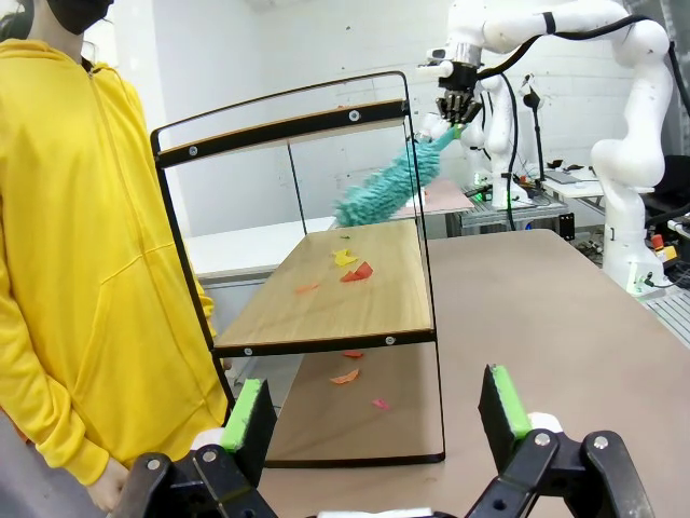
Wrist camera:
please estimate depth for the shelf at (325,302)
Approximately 39.8 cm.
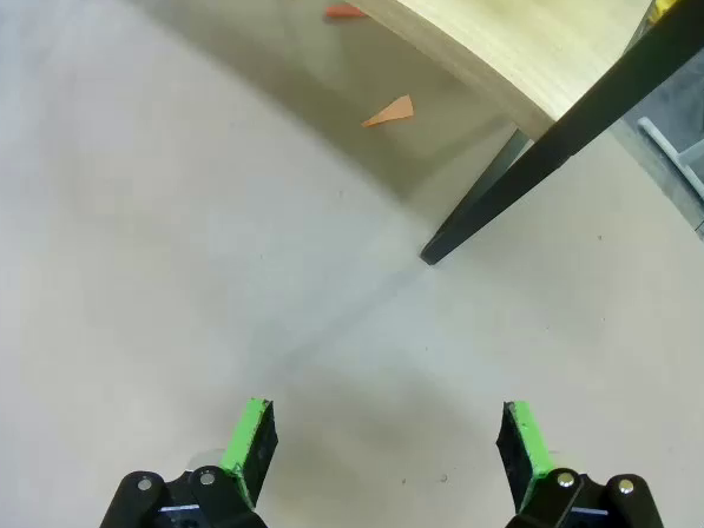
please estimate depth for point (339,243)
Approximately 26.7 cm.
